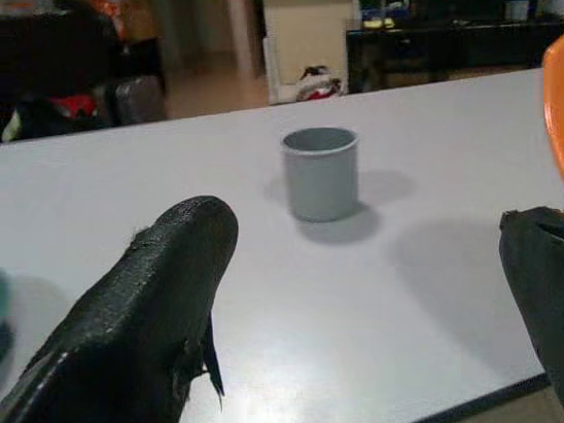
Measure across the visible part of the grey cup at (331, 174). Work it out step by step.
Physical span ≈ 6.8 cm
Endpoints: (285, 174), (356, 174)
Apparent span = 356 − 285 = 71 px
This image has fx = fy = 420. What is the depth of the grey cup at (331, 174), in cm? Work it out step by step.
Depth = focal length × physical span / apparent span = 420 × 6.8 / 71 = 40.2 cm
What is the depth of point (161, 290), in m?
0.06
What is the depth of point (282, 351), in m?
0.27
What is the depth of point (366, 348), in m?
0.27
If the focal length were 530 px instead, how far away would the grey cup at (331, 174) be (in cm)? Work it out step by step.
Depth = focal length × physical span / apparent span = 530 × 6.8 / 71 = 50.8 cm
